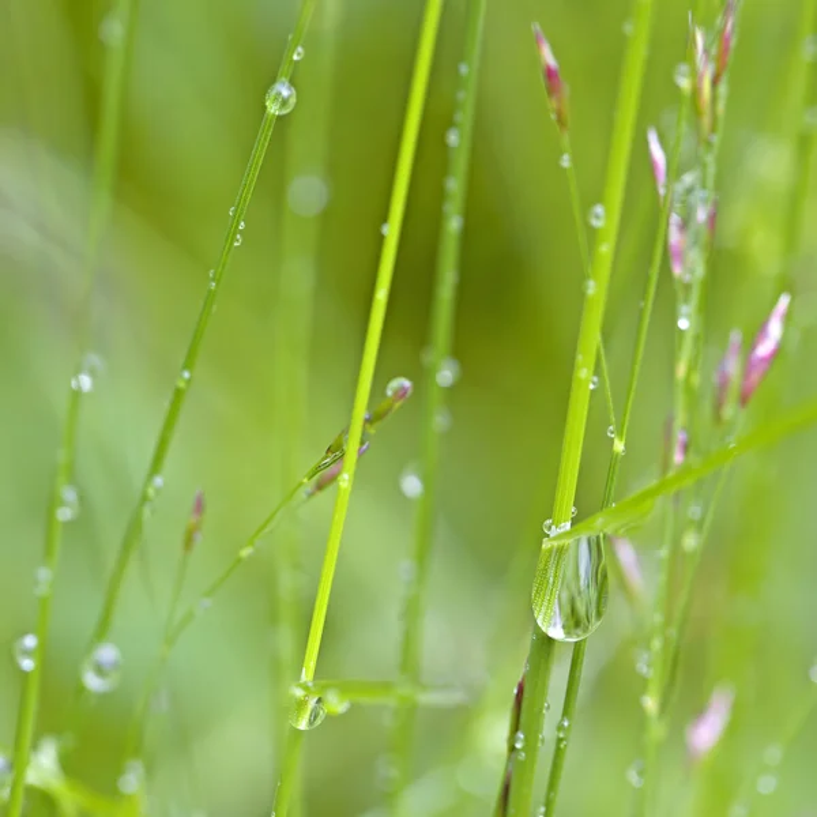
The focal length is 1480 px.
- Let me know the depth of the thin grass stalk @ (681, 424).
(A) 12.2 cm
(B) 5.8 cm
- B
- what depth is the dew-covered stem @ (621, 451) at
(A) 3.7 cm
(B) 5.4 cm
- B
